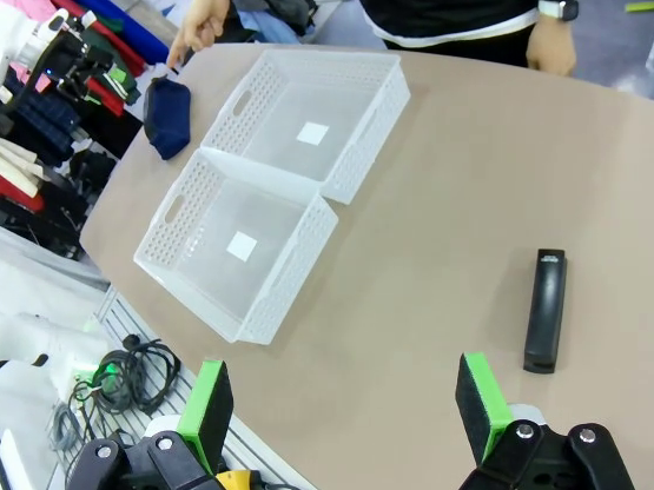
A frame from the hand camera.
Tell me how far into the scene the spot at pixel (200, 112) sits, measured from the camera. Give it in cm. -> ~86.3 centimeters
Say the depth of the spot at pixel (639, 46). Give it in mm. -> ~1326 millimeters
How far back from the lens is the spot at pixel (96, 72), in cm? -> ~69.0 centimeters
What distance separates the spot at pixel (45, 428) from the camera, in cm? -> ~179.4 centimeters
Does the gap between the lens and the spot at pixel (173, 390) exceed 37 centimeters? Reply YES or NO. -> YES
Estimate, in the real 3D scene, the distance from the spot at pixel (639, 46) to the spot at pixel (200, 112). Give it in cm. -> ~175.2 centimeters
